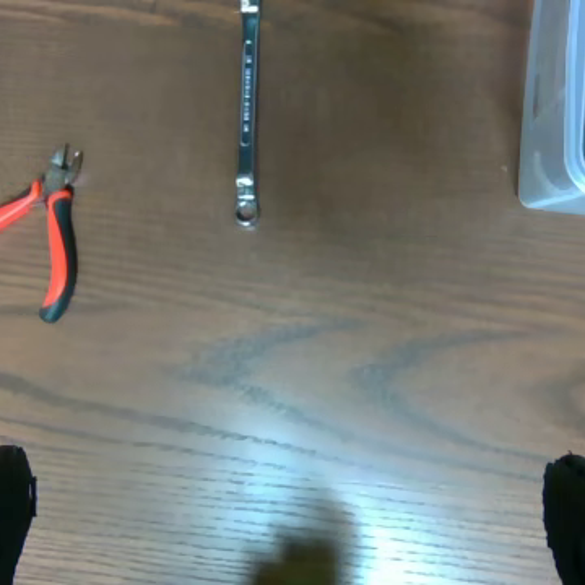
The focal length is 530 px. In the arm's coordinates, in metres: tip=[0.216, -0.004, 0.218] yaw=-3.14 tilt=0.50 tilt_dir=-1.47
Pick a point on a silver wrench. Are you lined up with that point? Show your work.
Silver wrench: at (247, 205)
Spot straight below the gripper: (307, 364)
Error right in the image: about -0.038 m
Error up in the image: about 0.097 m
Image right, in the arm's axes = (cos(yaw), sin(yaw)) = (cos(-3.14), sin(-3.14)) = (-1.000, -0.002)
Image up, in the arm's axes = (-sin(yaw), cos(yaw)) = (0.002, -1.000)
Move = error right * image right + error up * image up = -0.038 * (-1.000, -0.002) + 0.097 * (0.002, -1.000) = (0.038, -0.097) m
Goal = tip + move = (0.216, -0.004) + (0.038, -0.097) = (0.254, -0.101) m
Distance to move = sqrt(0.038^2 + (-0.097)^2) = 0.104 m
Lined up (within 0.02 m)? 0.104 >= 0.02, so no
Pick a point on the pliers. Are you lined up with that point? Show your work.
Pliers: at (49, 192)
Spot straight below the gripper: (307, 364)
Error right in the image: about -0.165 m
Error up in the image: about 0.105 m
Image right, in the arm's axes = (cos(yaw), sin(yaw)) = (cos(-3.14), sin(-3.14)) = (-1.000, -0.002)
Image up, in the arm's axes = (-sin(yaw), cos(yaw)) = (0.002, -1.000)
Move = error right * image right + error up * image up = -0.165 * (-1.000, -0.002) + 0.105 * (0.002, -1.000) = (0.165, -0.105) m
Goal = tip + move = (0.216, -0.004) + (0.165, -0.105) = (0.381, -0.109) m
Distance to move = sqrt(0.165^2 + (-0.105)^2) = 0.196 m
Lined up (within 0.02 m)? 0.196 >= 0.02, so no
